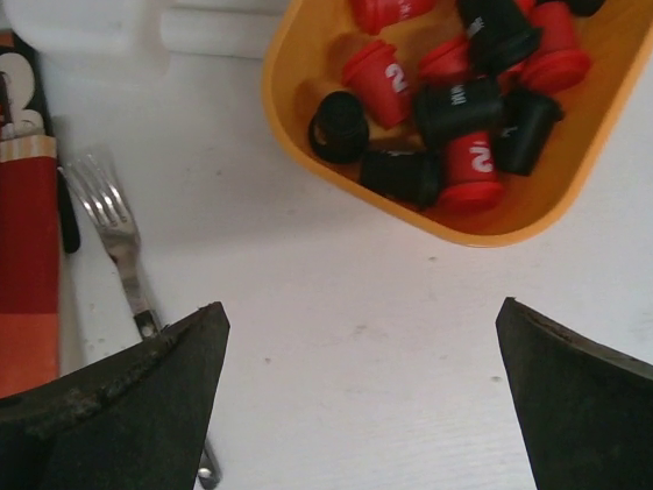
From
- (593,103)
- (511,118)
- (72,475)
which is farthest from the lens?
(511,118)

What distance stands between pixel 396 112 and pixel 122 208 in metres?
0.179

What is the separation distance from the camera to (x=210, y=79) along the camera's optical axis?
28.8 cm

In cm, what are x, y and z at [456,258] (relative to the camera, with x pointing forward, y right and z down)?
(27.6, 7.9, 0.9)

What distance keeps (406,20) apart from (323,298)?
0.571 ft

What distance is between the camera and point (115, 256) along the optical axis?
0.286m

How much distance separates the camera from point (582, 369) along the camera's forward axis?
90mm

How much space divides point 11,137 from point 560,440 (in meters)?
0.324

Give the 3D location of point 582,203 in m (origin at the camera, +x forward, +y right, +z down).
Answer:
(0.272, 0.155, -0.025)

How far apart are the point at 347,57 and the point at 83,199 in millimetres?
187

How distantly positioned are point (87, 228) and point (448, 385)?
0.246 meters

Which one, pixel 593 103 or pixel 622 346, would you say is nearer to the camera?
pixel 593 103

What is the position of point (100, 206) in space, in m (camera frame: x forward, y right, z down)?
(0.287, -0.142, -0.024)

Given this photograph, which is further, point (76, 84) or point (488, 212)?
point (76, 84)

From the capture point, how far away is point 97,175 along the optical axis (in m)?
0.290

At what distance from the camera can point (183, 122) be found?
289mm

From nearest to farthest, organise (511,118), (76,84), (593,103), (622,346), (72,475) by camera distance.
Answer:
1. (72,475)
2. (593,103)
3. (511,118)
4. (622,346)
5. (76,84)

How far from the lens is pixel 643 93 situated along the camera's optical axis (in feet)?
0.891

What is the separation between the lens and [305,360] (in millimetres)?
281

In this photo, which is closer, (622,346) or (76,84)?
(622,346)

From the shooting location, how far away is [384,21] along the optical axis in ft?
0.853

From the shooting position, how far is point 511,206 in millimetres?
244
